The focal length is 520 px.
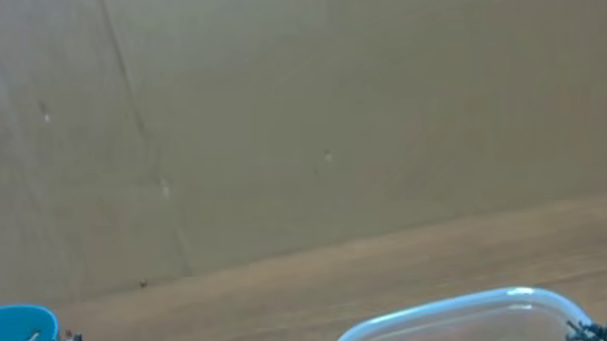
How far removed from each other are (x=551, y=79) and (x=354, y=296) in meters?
0.33

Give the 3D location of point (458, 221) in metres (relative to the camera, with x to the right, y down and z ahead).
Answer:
(0.187, 0.061, 0.608)

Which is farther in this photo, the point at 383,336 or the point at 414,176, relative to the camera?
the point at 414,176

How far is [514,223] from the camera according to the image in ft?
1.87

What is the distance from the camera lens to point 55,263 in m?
0.64

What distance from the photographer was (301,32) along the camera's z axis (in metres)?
0.56

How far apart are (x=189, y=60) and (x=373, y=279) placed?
11.95 inches

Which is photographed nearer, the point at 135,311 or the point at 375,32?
the point at 375,32

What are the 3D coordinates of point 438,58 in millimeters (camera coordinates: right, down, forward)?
(148, -123, 561)

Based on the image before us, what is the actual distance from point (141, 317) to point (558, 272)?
43.0cm

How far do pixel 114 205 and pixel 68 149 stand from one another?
0.261 feet

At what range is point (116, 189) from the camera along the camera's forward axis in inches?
24.20

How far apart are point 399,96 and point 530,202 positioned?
0.21 m

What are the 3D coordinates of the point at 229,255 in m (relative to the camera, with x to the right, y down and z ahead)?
(-0.087, 0.103, 0.635)

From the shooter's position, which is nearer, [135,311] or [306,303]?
[306,303]

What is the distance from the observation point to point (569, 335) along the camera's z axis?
0.30m

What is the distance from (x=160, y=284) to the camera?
63.9cm

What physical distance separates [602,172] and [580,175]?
2.8 cm

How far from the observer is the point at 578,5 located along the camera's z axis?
540mm

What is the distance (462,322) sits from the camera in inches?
13.19

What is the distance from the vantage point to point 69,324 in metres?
0.60

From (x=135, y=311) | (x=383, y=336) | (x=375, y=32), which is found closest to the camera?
(x=383, y=336)

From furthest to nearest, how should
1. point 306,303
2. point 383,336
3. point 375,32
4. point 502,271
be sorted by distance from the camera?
point 375,32
point 306,303
point 502,271
point 383,336
